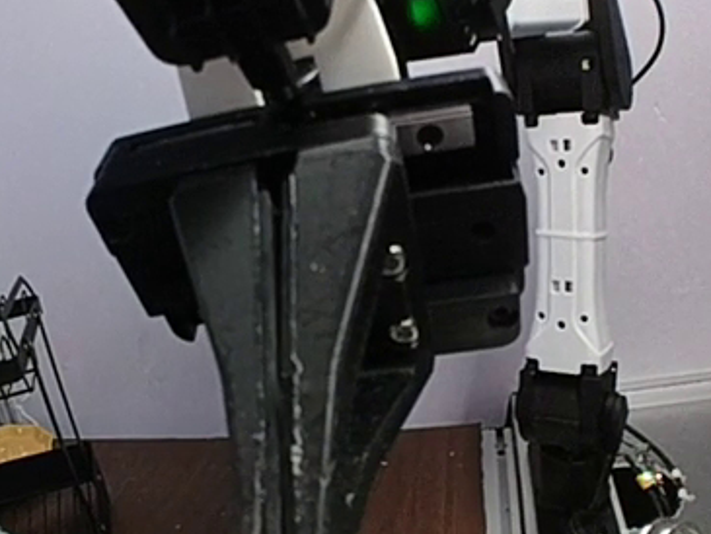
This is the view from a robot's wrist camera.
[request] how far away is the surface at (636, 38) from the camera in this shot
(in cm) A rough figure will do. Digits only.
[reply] 61
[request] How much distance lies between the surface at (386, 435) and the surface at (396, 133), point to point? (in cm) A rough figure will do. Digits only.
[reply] 7
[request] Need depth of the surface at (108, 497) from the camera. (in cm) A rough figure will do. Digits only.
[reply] 64
